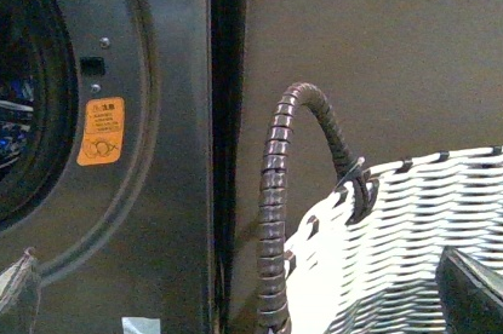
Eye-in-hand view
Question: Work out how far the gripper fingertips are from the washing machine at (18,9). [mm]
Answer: 310 millimetres

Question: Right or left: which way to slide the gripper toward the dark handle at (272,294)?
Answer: right

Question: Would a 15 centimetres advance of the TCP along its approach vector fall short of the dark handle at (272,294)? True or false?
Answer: false

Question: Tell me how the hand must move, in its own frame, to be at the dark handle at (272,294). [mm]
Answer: right 27 millimetres, down 79 millimetres, forward 67 millimetres

